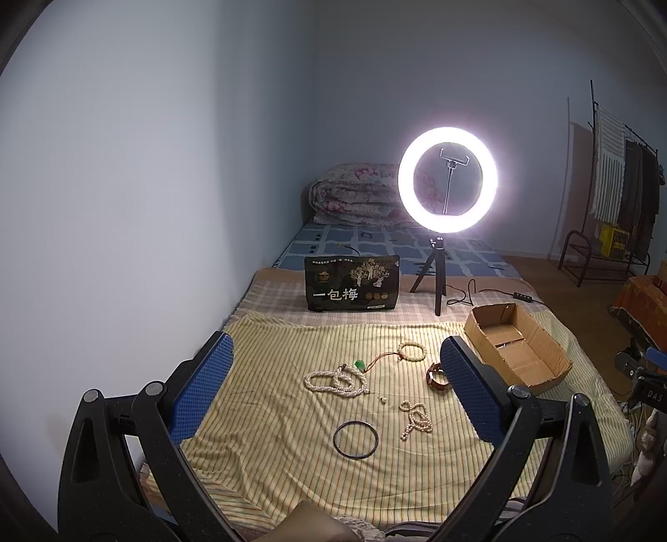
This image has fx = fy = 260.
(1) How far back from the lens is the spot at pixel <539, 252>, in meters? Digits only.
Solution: 1.82
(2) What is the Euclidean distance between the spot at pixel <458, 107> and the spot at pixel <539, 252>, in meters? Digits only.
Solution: 1.48
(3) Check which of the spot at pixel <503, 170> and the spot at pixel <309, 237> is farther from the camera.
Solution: spot at pixel <503, 170>
